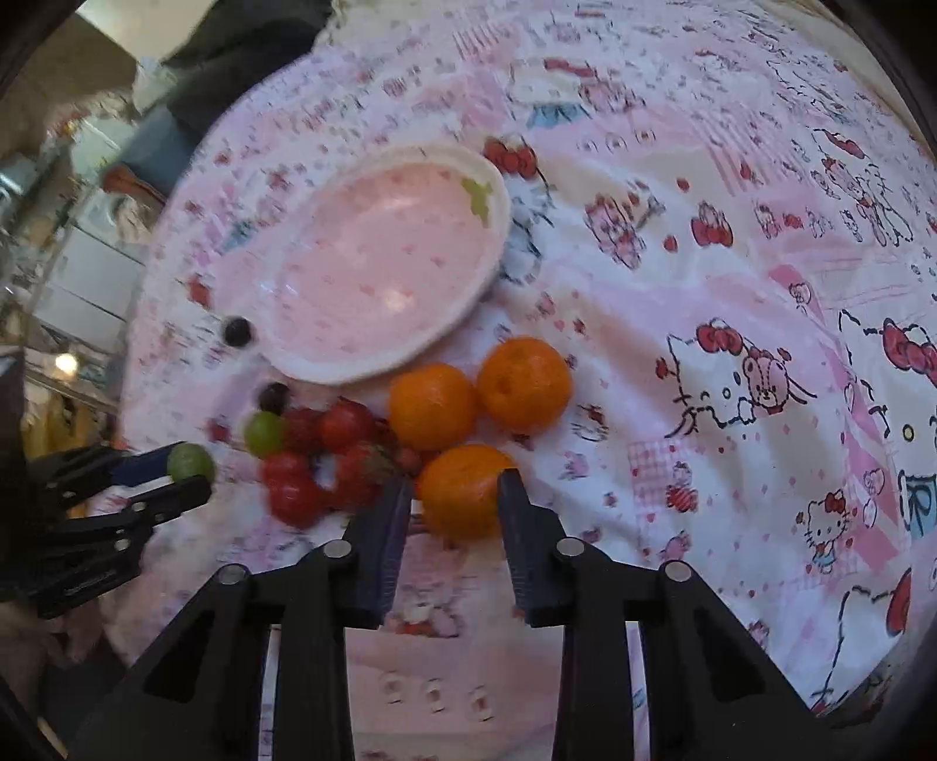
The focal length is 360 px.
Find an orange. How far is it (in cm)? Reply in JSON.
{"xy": [525, 381], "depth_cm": 14.7}
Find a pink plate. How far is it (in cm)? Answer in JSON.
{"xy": [392, 252], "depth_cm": 24.1}
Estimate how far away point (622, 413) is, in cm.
14.8
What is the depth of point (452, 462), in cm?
14.4
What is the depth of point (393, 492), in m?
0.102
